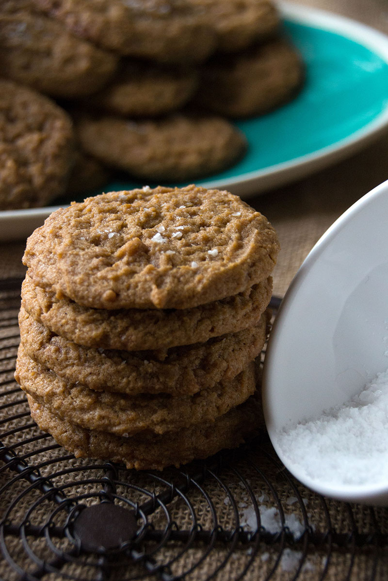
the stack of cookie at pixel (145, 323) - width ... 7.2 centimeters
length of the blurred background cookie at pixel (163, 145) ... 7.5 centimeters
the cookie with salt flakes at pixel (152, 248) tip-to-tip length ... 6.5 centimeters
